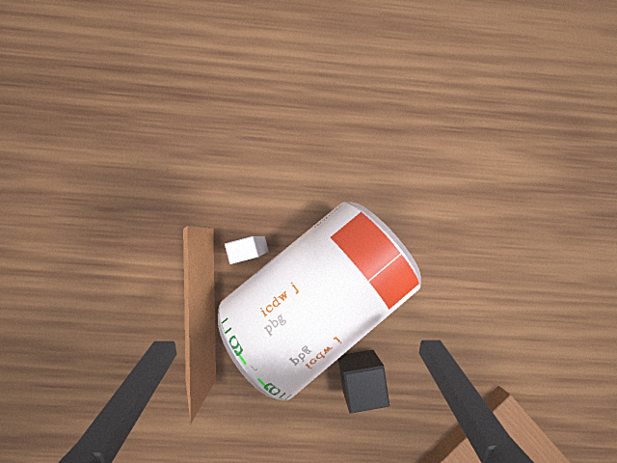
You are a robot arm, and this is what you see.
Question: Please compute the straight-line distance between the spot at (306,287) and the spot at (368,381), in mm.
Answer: 95

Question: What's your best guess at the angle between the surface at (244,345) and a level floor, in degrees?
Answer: 19

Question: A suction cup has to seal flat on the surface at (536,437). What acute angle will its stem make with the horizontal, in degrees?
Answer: 90

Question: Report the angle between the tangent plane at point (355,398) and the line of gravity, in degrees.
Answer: 89

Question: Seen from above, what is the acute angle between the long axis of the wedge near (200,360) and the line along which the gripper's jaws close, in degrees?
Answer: 88

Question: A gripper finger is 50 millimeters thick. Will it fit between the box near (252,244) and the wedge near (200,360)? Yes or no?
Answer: no

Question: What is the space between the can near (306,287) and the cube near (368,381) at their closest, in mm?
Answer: 19

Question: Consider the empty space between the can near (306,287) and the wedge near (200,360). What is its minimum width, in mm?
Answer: 15

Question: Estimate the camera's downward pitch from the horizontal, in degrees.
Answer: 87

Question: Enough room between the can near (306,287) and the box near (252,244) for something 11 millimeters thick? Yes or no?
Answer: no

